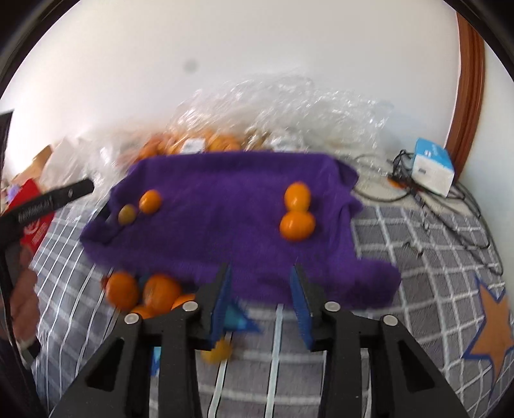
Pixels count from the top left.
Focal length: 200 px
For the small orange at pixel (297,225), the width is 1.4 inches.
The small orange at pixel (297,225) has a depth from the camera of 7.7 inches.
